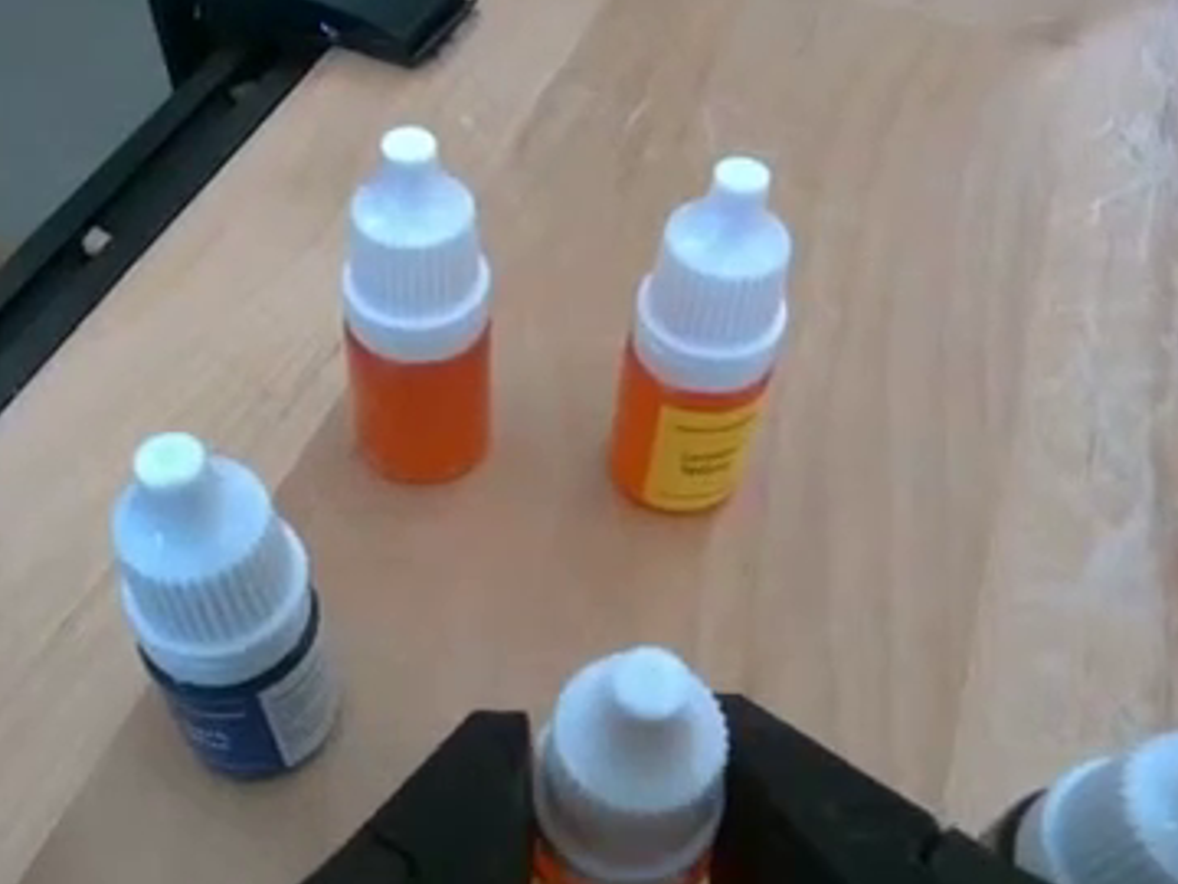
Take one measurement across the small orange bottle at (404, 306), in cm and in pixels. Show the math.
Physical size ≈ 1.7 cm
Edges: (345, 306), (489, 306)
Apparent size = 489 - 345 = 144 px
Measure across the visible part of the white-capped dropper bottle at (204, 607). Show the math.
Physical size ≈ 1.7 cm
Edges: (133, 626), (307, 582)
Apparent size = sqrt((307 - 133)^2 + (626 - 582)^2) = 179 px
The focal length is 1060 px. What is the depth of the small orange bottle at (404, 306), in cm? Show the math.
Distance from the camera = focal length * physical size / apparent size = 1060 * 1.7 / 144 = 12.5 cm
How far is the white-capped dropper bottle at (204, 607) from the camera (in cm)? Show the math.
Distance from the camera = focal length * physical size / apparent size = 1060 * 1.7 / 179 = 10.1 cm
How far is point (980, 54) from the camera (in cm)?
21.3
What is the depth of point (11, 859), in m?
0.119
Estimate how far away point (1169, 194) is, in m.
0.189
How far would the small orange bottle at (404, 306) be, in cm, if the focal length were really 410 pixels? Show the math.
Distance from the camera = focal length * physical size / apparent size = 410 * 1.7 / 144 = 4.8 cm
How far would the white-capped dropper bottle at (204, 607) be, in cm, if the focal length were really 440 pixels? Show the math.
Distance from the camera = focal length * physical size / apparent size = 440 * 1.7 / 179 = 4.2 cm
